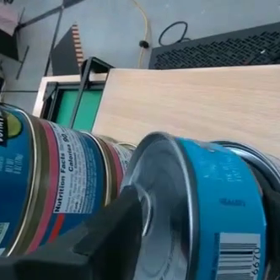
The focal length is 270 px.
**How far am I from the tilted blue-labelled tin @ (x=199, y=223), measured at the fingertips? No need to be exact.**
1 in.

